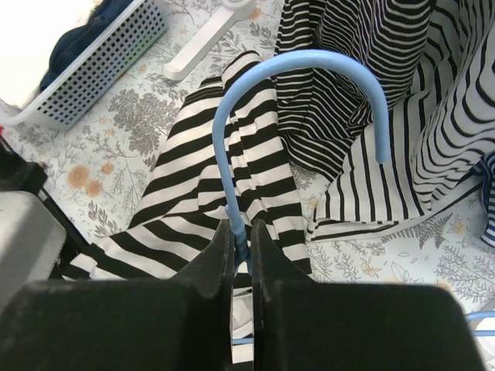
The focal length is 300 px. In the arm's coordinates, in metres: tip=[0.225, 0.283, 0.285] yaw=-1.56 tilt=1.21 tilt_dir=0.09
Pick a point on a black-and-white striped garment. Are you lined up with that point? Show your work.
Black-and-white striped garment: at (174, 223)
Spot straight below the gripper: (289, 268)
Error right in the image: about -0.140 m
Error up in the image: about 0.054 m
Image right, in the arm's axes = (cos(yaw), sin(yaw)) = (cos(-1.56), sin(-1.56)) = (0.011, -1.000)
Image up, in the arm's axes = (-sin(yaw), cos(yaw)) = (1.000, 0.011)
Move = error right * image right + error up * image up = -0.140 * (0.011, -1.000) + 0.054 * (1.000, 0.011) = (0.052, 0.141) m
Target = tip + move = (0.225, 0.283) + (0.052, 0.141) = (0.277, 0.424) m
Distance to move = sqrt(0.052^2 + 0.141^2) = 0.150 m
Lined up (within 0.02 m)? 0.150 >= 0.02, so no
